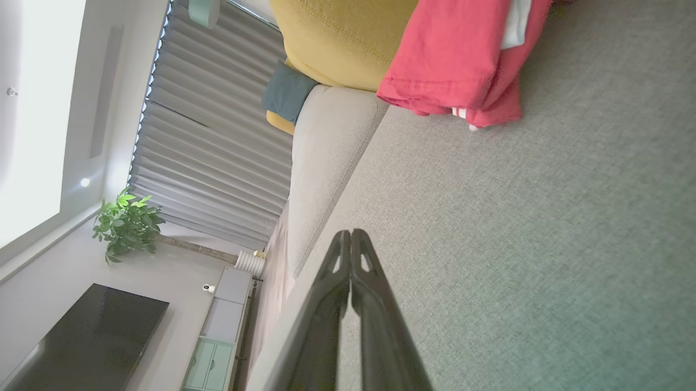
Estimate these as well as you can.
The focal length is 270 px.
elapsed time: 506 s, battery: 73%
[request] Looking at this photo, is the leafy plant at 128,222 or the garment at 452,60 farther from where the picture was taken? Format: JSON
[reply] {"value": "leafy plant"}
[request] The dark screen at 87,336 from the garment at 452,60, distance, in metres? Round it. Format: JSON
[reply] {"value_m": 3.1}
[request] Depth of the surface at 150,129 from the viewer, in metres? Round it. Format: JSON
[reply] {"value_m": 3.3}
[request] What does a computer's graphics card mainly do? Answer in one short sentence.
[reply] It processes and produces the images shown on the display.
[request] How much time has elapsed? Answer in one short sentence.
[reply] The elapsed time is 506 seconds.
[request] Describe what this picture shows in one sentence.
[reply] A gripper reaches over a grey sofa with a red garment and cushions on it, in a living room seen at a tilt with a plant, window blinds and a dark screen in the background.
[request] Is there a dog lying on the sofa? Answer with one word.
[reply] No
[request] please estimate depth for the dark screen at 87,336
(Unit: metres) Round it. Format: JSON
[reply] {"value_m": 2.1}
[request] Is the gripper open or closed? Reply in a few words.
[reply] It looks closed.
